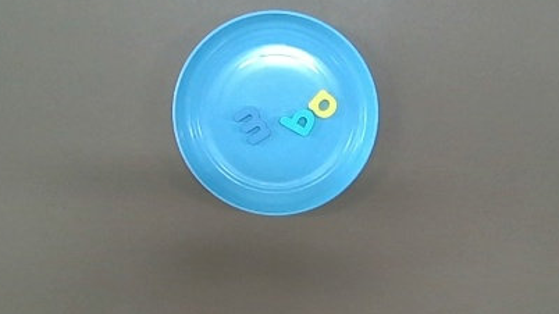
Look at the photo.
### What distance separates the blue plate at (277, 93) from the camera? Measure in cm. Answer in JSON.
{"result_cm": 53.4}

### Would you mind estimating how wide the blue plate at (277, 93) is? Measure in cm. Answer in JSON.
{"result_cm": 19.7}

